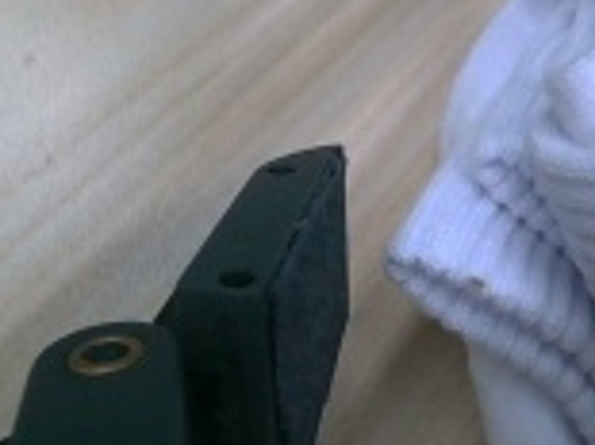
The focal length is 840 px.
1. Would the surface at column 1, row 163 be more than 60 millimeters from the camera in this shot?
yes
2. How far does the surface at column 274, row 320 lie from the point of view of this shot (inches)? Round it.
about 3 inches
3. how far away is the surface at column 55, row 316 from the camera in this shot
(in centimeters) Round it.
about 12 centimeters
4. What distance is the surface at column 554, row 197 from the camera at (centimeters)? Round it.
about 8 centimeters
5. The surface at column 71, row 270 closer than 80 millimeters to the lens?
no
